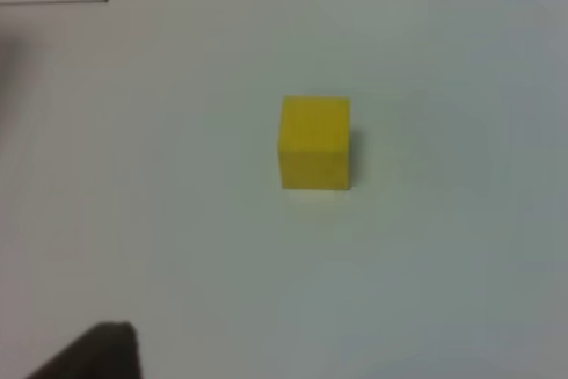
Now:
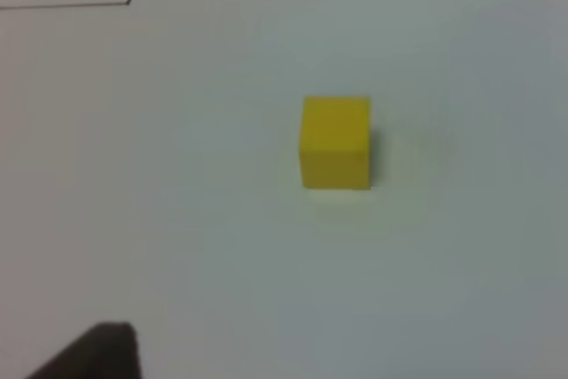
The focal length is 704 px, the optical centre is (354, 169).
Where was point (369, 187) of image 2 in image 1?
[349, 187]
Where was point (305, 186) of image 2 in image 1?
[285, 186]
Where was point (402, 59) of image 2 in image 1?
[382, 59]
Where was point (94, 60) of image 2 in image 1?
[71, 59]
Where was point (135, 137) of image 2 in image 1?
[113, 136]
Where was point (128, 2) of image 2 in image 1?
[106, 0]
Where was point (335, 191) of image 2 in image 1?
[315, 191]
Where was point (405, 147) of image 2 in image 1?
[384, 148]
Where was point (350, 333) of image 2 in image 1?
[329, 333]
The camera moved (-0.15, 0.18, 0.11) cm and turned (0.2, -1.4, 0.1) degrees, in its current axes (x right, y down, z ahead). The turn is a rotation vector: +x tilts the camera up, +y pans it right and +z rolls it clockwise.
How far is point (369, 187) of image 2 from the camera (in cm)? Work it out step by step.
Match in image 1: (349, 187)
Lens distortion: small
Without the rotation = (349, 187) rotated by (-0.2, 1.4, -0.1) degrees = (366, 189)
Parallax in x = 366 - 369 = -3 px, too small to triangulate
Depth by eye ≈ 41.3 cm
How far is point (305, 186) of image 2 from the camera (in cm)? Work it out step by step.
Match in image 1: (285, 186)
Lens distortion: small
Without the rotation = (285, 186) rotated by (-0.2, 1.4, -0.1) degrees = (302, 189)
Parallax in x = 302 - 305 = -3 px, too small to triangulate
Depth by eye ≈ 41.4 cm
